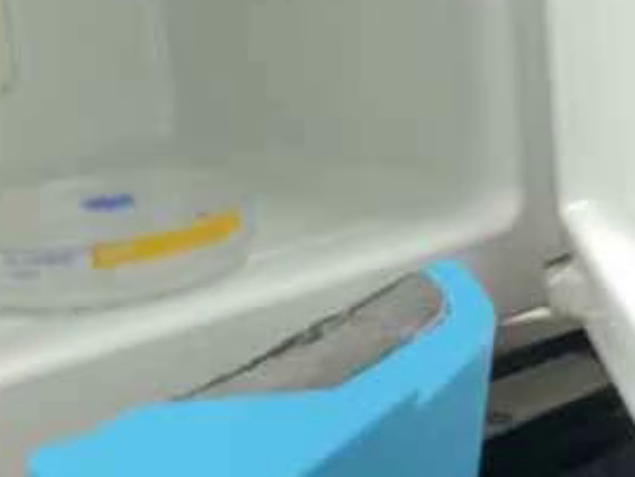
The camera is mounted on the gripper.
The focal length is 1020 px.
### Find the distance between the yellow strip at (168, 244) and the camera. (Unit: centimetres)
35.8 cm

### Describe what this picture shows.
A blurry close-up shows a round, pale container with a yellow band sitting inside a white compartment, with a bright blue object in front of it.

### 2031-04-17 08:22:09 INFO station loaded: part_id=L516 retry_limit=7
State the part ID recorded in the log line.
The part ID in the log line is L516.

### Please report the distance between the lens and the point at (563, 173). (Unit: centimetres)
33.7 cm

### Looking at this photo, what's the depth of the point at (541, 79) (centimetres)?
34.3 cm

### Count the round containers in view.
Just one

